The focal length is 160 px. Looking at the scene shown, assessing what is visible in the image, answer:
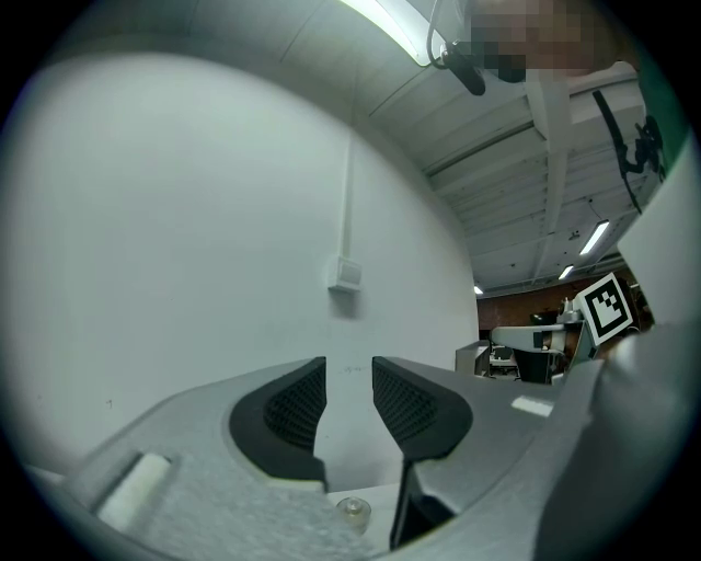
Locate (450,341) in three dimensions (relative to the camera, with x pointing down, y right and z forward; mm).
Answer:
(427, 680, 982)

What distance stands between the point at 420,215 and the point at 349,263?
0.817 m

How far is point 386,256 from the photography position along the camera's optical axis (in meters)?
0.652

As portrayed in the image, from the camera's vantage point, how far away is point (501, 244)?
245.5cm

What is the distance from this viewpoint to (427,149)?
1157mm

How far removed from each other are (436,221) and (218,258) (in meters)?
1.418

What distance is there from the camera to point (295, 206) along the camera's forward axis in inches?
16.87

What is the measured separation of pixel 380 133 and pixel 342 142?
0.603 m

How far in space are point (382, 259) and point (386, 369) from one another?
0.566 m

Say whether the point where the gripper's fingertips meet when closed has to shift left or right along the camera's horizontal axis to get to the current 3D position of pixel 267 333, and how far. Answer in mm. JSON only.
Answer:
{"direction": "left", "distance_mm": 189}

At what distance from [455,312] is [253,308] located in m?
1.303

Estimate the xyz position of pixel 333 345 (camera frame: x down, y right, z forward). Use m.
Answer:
(0.181, -0.046, 0.425)

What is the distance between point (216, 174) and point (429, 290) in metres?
1.015

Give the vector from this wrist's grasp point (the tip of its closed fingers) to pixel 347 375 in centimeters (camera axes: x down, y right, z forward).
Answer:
(22.4, -1.6, 32.3)

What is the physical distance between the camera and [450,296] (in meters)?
1.107

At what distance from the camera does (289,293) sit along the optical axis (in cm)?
37.8

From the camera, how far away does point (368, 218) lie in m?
0.628

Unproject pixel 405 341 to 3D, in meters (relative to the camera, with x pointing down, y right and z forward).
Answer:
(0.259, 0.227, 0.637)

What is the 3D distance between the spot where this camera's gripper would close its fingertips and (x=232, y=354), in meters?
0.311

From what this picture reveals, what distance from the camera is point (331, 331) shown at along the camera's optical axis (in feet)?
1.410

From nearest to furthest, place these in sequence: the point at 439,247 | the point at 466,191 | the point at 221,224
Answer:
the point at 221,224
the point at 439,247
the point at 466,191

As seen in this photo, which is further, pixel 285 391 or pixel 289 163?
pixel 289 163

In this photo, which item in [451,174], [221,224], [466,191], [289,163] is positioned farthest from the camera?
[466,191]

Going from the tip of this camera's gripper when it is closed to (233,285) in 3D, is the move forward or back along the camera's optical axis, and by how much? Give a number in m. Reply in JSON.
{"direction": "forward", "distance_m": 0.192}

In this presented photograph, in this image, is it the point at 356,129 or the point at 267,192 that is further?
the point at 356,129

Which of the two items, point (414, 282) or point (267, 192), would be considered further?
point (414, 282)

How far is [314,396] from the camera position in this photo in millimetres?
95
